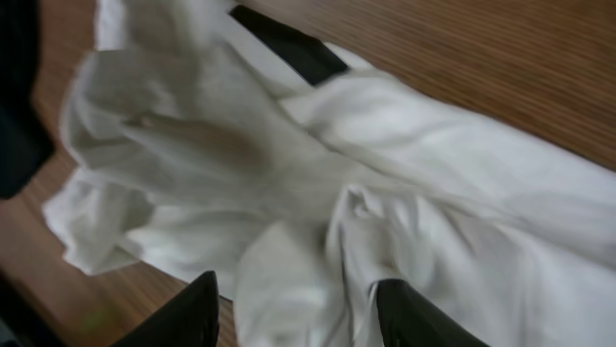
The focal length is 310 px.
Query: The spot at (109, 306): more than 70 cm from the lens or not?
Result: No.
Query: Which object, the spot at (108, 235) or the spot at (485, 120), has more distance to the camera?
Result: The spot at (108, 235).
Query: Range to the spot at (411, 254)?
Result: Approximately 15.4 cm.
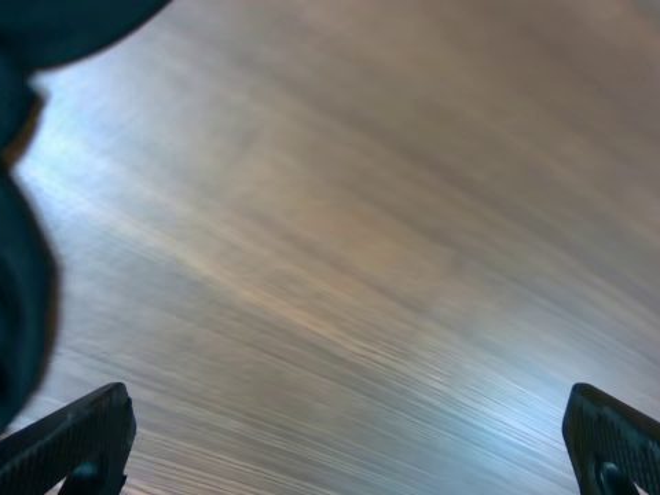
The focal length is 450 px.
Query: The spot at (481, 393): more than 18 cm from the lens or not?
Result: Yes.
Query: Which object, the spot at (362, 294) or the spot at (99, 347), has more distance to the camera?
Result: The spot at (362, 294).
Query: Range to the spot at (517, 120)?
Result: Approximately 34.1 cm.
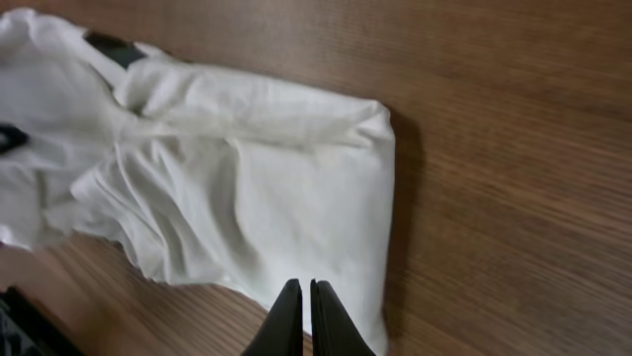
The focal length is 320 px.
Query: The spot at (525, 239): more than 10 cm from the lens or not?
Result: Yes.
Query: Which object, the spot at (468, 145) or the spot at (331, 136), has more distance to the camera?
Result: The spot at (331, 136).
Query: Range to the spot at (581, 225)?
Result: Approximately 14.9 cm.
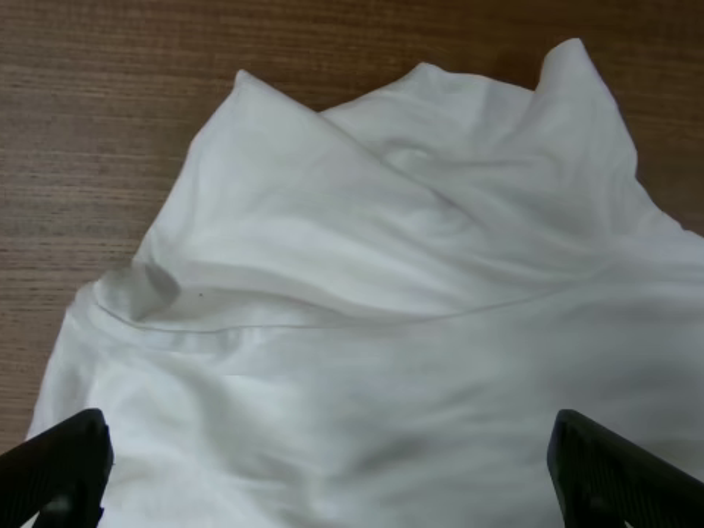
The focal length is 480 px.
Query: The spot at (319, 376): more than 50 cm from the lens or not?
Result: No.
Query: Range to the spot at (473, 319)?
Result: Approximately 20.9 cm.
